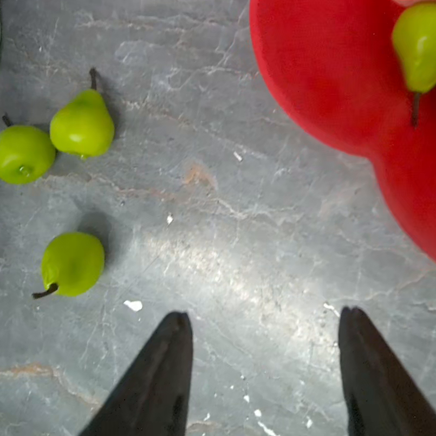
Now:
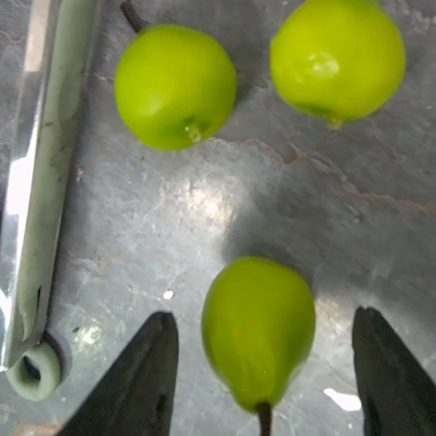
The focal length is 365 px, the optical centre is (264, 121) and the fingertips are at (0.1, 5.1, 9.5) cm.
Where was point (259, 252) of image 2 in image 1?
[82, 232]
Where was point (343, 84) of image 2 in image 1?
[85, 141]
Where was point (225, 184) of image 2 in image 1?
[62, 199]
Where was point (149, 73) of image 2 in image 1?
[3, 147]
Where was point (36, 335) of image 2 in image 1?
out of view
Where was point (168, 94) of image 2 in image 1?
[12, 155]
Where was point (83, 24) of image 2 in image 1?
out of view
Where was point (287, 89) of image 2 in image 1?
[61, 147]
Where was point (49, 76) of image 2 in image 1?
out of view
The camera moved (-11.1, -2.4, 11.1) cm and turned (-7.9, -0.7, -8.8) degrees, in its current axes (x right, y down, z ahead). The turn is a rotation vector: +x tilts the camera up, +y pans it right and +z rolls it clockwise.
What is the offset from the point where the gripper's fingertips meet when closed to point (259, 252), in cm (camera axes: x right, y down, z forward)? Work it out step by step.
In image 1: (82, 232)
Lens distortion: small
Without the rotation = (82, 232) rotated by (7.9, 0.7, 8.8) degrees = (82, 151)
Shift in x = 82 - 259 = -177 px
Pixels from centre = 82 - 264 = -182 px
Depth = (focal length × move right - pixels from centre × move ahead) / shift = (365 × (-11.1) - (-182) × 11.1) / (-177) = (-4051.5 - (-2020.2)) / (-177) = -2031.3 / (-177) = 11.5 cm
Right of the camera ≈ -0.2 cm
Down from the camera ≈ 3.9 cm
From the fingertips = (right, down, depth) - fingertips = (-0.2, 3.9, 11.5) - (0.1, 5.1, 9.5) = (-0.3, -1.2, 2.0) cm
Would closing now pinch that exact spot? no
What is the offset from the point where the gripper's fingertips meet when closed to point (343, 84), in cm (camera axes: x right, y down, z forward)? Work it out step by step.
In image 1: (85, 141)
Lens distortion: small
Without the rotation = (85, 141) rotated by (7.9, 0.7, 8.8) degrees = (92, 63)
Shift in x = 92 - 343 = -251 px
Pixels from centre = 92 - 264 = -172 px
Depth = (focal length × move right - pixels from centre × move ahead) / shift = (365 × (-11.1) - (-172) × 11.1) / (-251) = (-4051.5 - (-1909.2)) / (-251) = -2142.3 / (-251) = 8.5 cm
Right of the camera = (x - centre x) × depth / focal length = (343 - 264) × 8.5 / 365 = 1.8 cm
Down from the camera = (y - centre y) × depth / focal length = (84 - 121) × 8.5 / 365 = -0.9 cm
From the fingertips = (right, down, depth) - fingertips = (1.8, -0.9, 8.5) - (0.1, 5.1, 9.5) = (1.7, -6.0, -1.0) cm
Would closing now pinch that exact spot? no
